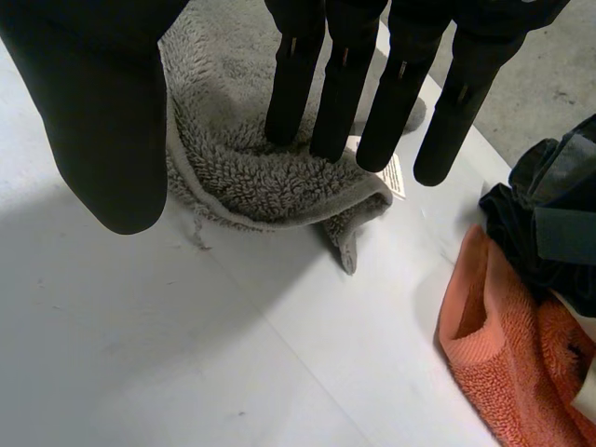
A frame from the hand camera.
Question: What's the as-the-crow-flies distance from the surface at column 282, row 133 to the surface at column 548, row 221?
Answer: 5.9 in

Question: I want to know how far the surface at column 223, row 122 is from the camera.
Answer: 6.3 in

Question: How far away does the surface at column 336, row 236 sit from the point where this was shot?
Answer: 7.0 in

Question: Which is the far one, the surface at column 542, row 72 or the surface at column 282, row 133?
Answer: the surface at column 542, row 72

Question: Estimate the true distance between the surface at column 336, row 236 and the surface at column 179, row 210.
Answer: 2.9 in

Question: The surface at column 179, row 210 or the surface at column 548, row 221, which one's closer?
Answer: the surface at column 179, row 210

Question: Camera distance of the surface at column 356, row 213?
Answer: 6.9 in

